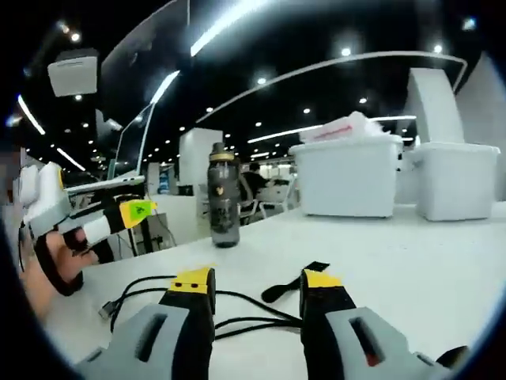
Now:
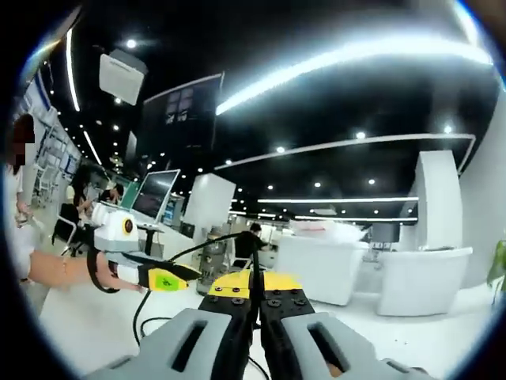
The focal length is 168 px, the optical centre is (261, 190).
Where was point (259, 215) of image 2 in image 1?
[252, 157]
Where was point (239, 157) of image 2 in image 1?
[219, 102]
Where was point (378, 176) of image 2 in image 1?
[369, 95]
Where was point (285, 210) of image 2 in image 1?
[277, 145]
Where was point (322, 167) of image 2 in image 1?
[310, 90]
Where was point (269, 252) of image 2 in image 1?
[274, 188]
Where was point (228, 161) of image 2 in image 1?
[208, 109]
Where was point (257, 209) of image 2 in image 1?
[249, 151]
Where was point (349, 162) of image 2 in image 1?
[335, 83]
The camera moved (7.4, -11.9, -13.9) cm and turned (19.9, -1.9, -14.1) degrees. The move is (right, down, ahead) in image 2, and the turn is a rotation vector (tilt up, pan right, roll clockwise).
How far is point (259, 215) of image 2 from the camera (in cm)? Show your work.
Match in image 1: (252, 157)
Lens distortion: small
Corrected for the turn = (252, 157) rotated by (-19.9, 1.9, 14.1) degrees = (259, 215)
Parallax in x = 259 - 259 = 0 px, too small to triangulate
Depth ≈ 599.7 cm
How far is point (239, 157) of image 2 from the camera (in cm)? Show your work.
Match in image 1: (219, 102)
Lens distortion: too large to triangulate
Depth ≈ 432.7 cm
